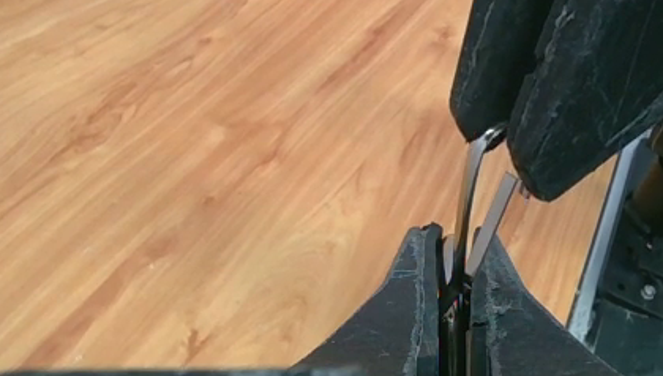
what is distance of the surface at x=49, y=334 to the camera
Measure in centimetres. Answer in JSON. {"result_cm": 42.1}
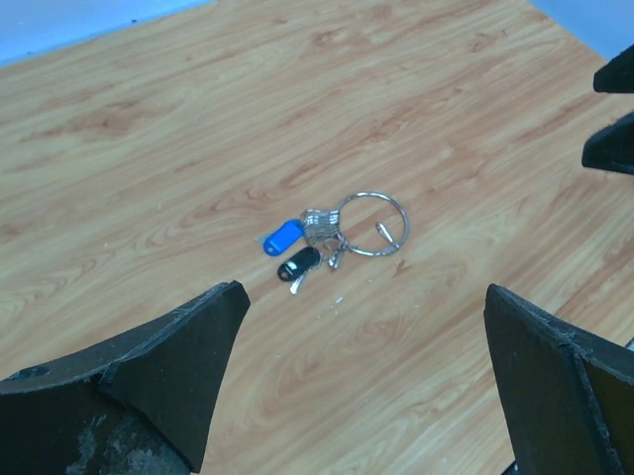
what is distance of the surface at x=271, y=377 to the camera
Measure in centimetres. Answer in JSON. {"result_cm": 39.2}
